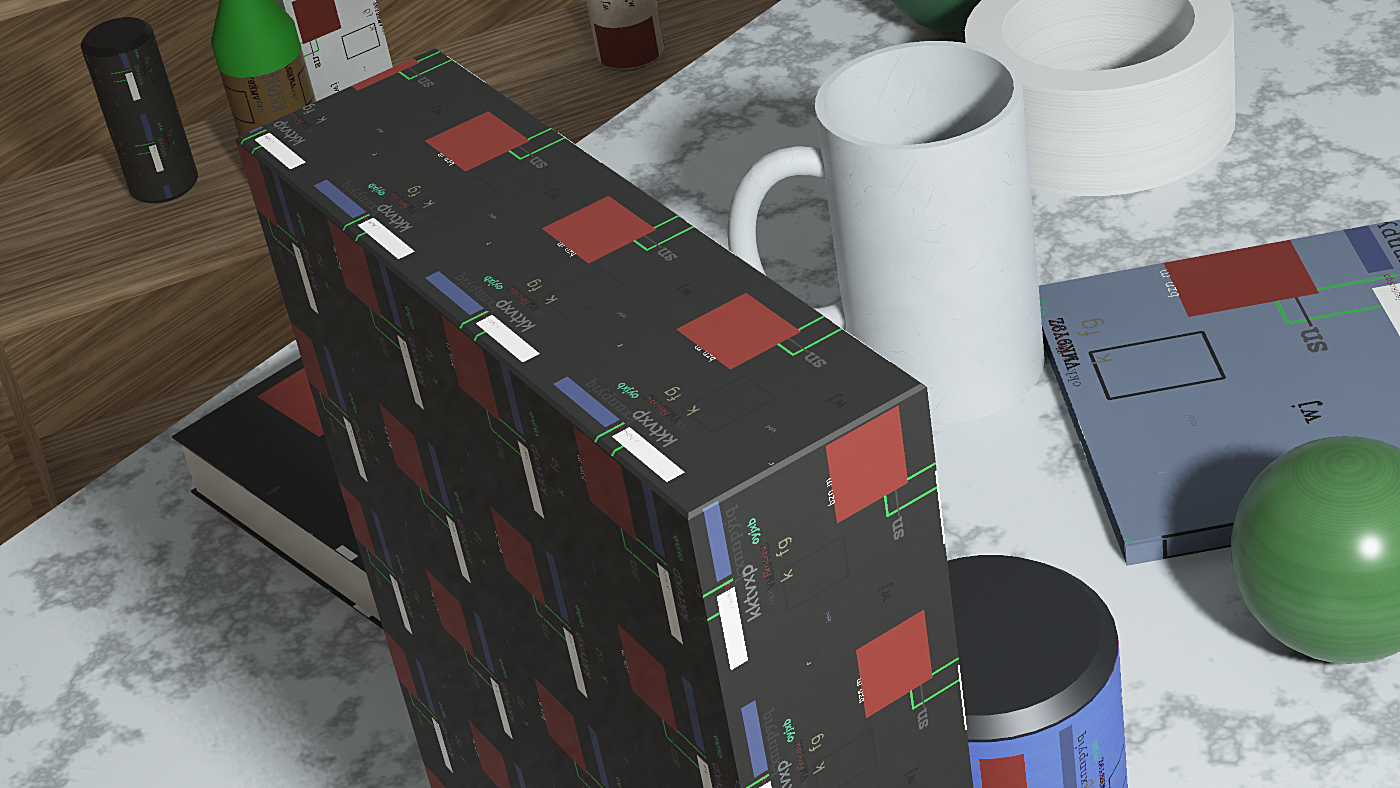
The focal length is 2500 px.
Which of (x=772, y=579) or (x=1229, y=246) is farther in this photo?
(x=1229, y=246)

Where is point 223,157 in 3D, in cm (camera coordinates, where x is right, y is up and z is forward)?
(-36.6, 18.2, 192.0)

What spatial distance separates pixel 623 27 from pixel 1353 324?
1.097 meters

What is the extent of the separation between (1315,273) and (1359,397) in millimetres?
74

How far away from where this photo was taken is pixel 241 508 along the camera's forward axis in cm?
88.8

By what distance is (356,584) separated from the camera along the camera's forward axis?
841 mm

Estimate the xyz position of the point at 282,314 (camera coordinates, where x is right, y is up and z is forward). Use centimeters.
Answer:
(-36.5, 6.9, 218.5)

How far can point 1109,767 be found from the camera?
621 mm

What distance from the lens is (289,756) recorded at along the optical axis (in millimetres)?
798

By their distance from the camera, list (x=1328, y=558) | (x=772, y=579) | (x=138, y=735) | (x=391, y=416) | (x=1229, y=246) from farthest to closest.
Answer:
1. (x=1229, y=246)
2. (x=138, y=735)
3. (x=1328, y=558)
4. (x=391, y=416)
5. (x=772, y=579)

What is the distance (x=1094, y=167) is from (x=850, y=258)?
15.9cm

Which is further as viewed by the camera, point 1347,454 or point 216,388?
point 216,388

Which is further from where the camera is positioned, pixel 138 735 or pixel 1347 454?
pixel 138 735

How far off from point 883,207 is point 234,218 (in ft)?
3.586

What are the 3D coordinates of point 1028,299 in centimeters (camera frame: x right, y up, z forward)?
(11.4, 3.3, 87.2)

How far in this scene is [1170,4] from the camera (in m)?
1.014

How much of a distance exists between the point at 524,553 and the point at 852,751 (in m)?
0.085

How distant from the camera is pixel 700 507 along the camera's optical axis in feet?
1.470

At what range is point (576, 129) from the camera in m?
1.876

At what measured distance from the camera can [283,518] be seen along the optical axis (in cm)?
86.1

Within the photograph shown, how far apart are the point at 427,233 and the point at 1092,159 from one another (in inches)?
19.30

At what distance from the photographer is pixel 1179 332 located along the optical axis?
0.890m

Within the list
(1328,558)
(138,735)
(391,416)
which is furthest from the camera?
(138,735)
